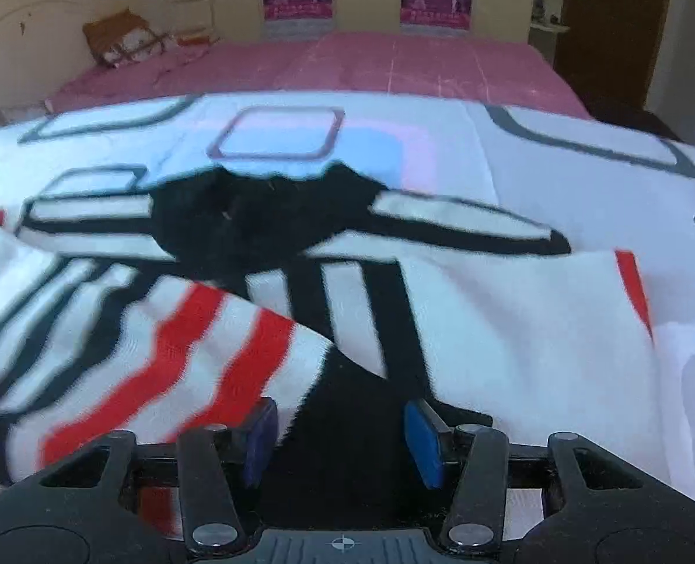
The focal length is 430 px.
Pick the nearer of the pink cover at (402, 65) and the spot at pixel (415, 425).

That's the spot at pixel (415, 425).

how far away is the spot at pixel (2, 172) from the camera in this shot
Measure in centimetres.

It's about 36.0 centimeters away.

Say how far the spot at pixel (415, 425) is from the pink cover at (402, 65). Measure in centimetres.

They're about 144.9 centimeters apart.

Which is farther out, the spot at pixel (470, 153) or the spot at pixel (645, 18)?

The spot at pixel (645, 18) is further away.

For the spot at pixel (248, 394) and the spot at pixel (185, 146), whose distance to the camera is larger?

The spot at pixel (185, 146) is more distant.

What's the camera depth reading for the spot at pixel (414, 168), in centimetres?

It's 31.6 centimeters away.

